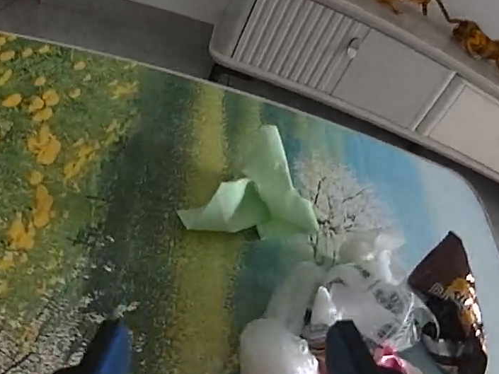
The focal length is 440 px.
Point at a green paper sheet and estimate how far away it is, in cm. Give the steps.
Location: (263, 199)
Edge pixels: (185, 227), (291, 178)
Size in pixels = √((291 − 185)² + (227 − 178)²) = 117 px
True size ≈ 6.6 cm
Distance from the camera = focal length × true size / size in pixels = 440 × 6.6 / 117 = 24.8 cm
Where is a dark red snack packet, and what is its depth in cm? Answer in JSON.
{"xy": [440, 279], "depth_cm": 24.8}
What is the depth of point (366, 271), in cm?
21.1
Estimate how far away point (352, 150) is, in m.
0.372
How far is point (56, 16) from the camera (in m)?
1.212
